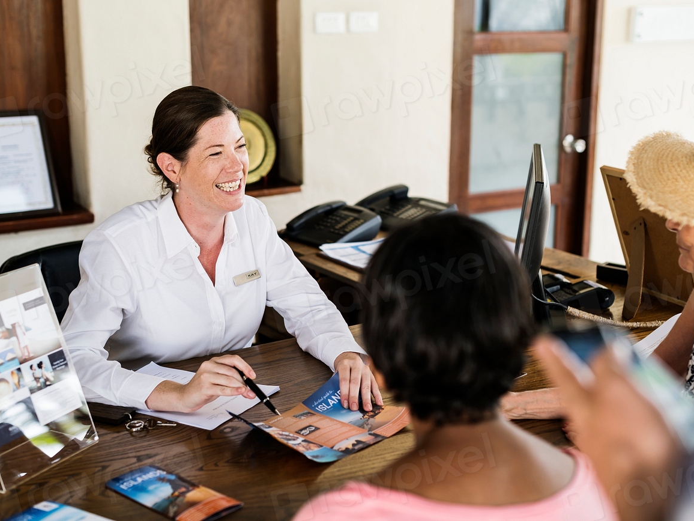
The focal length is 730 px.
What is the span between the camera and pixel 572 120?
4245mm

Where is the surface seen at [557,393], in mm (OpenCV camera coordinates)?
(402, 255, 1393)

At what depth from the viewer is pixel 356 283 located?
225 centimetres

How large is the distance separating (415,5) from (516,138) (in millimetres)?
1023

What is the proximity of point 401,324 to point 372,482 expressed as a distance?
181 millimetres

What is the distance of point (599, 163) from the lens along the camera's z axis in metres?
4.34

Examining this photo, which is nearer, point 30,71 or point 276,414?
point 276,414

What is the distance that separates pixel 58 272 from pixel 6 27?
1.38m

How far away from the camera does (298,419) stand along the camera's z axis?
1381mm

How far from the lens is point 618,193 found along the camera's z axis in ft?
6.76

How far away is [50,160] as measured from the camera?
293cm

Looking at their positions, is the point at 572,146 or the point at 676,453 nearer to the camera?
the point at 676,453

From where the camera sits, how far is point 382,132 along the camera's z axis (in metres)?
3.63

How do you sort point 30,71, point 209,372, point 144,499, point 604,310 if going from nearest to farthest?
point 144,499
point 209,372
point 604,310
point 30,71

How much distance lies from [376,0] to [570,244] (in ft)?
6.54

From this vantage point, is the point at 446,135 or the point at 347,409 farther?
the point at 446,135

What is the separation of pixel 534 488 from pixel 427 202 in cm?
235

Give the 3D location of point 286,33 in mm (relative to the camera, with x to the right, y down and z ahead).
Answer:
(-281, -1054, 3383)

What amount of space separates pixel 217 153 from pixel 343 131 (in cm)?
169

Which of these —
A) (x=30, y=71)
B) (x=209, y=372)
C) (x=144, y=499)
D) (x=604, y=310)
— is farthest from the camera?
(x=30, y=71)

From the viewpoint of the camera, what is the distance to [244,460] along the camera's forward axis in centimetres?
125

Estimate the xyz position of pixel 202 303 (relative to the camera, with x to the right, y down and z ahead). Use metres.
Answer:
(-0.38, 0.11, 1.88)

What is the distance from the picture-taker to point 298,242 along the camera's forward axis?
275 cm
